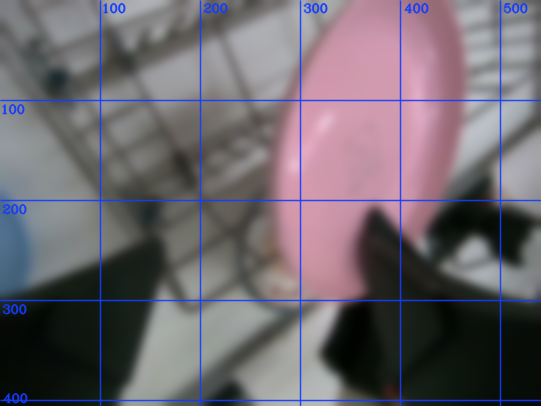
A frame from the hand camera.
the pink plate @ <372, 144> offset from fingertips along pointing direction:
9.8 centimeters
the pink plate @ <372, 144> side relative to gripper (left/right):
Right
